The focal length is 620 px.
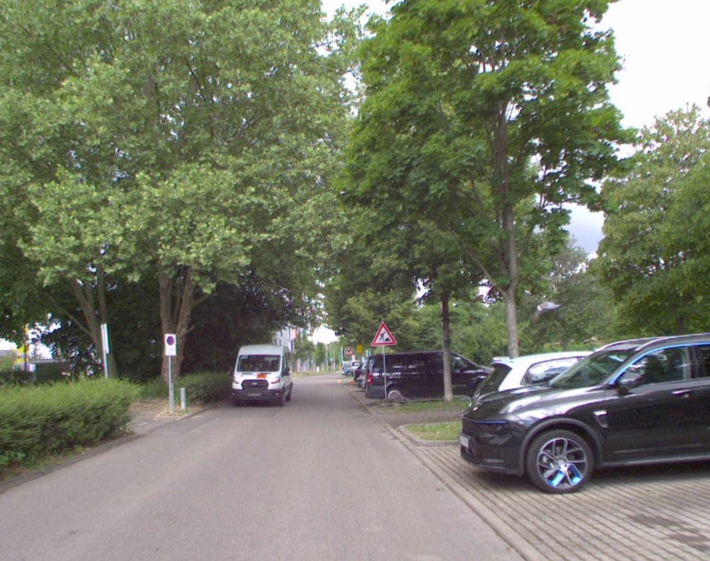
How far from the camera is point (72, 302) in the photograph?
34083mm

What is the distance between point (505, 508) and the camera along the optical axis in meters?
6.16

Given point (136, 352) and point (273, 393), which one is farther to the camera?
point (136, 352)

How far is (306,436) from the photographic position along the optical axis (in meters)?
13.1

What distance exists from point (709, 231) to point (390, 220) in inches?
704

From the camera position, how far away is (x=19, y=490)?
7551mm

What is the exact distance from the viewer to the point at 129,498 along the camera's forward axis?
22.5 feet

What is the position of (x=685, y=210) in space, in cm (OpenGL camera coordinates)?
(1627, 323, -3254)

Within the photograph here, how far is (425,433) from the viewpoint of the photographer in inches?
482

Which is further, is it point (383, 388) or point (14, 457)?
point (383, 388)

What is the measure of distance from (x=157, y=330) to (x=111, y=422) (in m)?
18.9

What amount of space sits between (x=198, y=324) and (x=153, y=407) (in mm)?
8792

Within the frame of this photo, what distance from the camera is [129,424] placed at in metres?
12.7

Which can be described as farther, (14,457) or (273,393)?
(273,393)

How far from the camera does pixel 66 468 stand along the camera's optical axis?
904 centimetres

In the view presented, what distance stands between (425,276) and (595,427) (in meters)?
12.8

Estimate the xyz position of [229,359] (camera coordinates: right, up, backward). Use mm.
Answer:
(-7025, -4335, -33826)

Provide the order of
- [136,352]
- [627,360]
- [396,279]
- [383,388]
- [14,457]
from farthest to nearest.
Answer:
1. [136,352]
2. [383,388]
3. [396,279]
4. [14,457]
5. [627,360]

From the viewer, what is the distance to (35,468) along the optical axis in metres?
8.57

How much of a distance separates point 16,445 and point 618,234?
126 ft

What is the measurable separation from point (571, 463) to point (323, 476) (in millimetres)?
3355

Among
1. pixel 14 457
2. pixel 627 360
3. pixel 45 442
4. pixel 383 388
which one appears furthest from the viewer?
pixel 383 388

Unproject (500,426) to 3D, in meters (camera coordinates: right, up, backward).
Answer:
(1.66, -1.68, -7.16)
